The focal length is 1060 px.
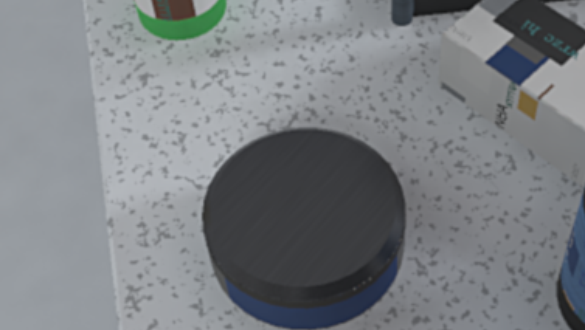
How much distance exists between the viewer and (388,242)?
0.426 metres

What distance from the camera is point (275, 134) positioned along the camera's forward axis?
1.506 ft

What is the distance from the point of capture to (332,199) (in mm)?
438

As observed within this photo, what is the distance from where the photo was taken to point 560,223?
1.524 feet

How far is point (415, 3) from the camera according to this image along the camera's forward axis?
0.531 meters

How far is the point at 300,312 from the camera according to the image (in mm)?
426

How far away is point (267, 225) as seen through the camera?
1.421ft

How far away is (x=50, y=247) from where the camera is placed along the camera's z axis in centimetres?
147.1

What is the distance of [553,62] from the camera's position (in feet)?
1.532
